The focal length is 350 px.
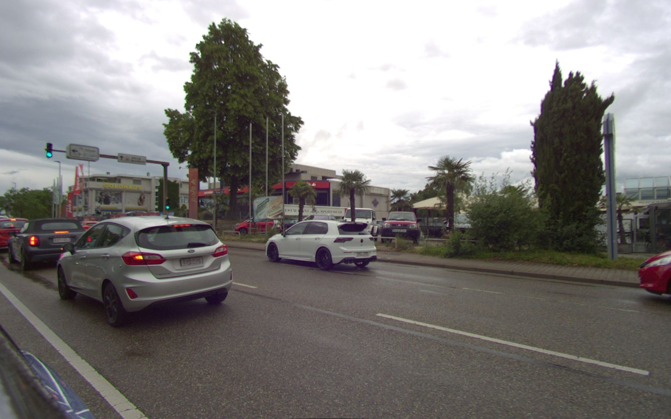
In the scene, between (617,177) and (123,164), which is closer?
(617,177)

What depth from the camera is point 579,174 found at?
12724 millimetres

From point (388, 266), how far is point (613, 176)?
25.4 feet

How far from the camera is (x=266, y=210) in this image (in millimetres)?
21401

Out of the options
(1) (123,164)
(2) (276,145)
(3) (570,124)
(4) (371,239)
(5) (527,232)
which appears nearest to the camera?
(4) (371,239)

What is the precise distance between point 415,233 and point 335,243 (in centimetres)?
764

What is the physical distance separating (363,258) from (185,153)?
2575 cm

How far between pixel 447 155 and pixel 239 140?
19.5 m

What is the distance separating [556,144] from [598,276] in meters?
6.04

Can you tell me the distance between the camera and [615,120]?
11.0m

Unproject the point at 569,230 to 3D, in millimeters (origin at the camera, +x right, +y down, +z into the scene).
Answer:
(8164, 733, 11915)

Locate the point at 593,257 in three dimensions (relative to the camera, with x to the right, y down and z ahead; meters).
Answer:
(8.35, 1.51, 11.07)

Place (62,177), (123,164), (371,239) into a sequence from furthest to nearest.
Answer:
1. (62,177)
2. (123,164)
3. (371,239)

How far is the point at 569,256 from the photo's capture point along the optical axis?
11362mm

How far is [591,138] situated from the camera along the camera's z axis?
12775 millimetres

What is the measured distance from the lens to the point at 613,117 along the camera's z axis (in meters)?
11.3

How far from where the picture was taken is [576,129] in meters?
12.8

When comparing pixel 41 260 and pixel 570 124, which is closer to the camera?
pixel 41 260

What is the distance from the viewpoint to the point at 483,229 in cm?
1252

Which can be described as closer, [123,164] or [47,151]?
[47,151]

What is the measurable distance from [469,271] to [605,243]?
211 inches

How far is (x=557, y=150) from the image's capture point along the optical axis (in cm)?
1315

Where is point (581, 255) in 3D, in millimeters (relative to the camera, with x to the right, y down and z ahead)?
(8338, 1507, 11576)
